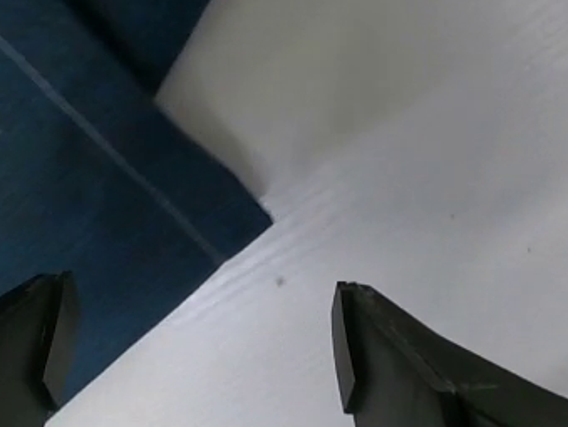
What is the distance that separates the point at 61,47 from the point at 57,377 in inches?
3.09

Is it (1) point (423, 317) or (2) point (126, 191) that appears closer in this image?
(2) point (126, 191)

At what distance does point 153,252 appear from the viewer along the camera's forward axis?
0.184m

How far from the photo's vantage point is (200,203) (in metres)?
0.179

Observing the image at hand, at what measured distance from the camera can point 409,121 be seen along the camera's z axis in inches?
7.10

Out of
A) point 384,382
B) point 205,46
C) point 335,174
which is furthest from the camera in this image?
point 335,174

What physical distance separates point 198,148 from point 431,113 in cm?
6.3

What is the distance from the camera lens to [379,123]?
7.06 inches

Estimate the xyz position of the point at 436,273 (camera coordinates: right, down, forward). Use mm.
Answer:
(45, 18, 203)

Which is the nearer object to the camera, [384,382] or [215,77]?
[384,382]

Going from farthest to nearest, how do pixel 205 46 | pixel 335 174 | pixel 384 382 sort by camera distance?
pixel 335 174, pixel 205 46, pixel 384 382

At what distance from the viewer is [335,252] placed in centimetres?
19.5

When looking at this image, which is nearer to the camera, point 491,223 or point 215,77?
point 215,77

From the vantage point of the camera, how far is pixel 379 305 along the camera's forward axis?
128 millimetres

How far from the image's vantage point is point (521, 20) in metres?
0.173

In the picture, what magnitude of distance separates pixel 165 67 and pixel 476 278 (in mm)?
113

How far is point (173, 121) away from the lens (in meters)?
0.168

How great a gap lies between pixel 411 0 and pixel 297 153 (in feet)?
0.157

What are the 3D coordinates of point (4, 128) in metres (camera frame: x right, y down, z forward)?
(-0.072, -0.022, 0.163)

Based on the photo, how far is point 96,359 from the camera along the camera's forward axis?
0.641 feet

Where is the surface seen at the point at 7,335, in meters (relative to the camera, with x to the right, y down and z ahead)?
(-0.048, 0.021, 0.111)

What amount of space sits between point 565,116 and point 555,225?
3.4 centimetres
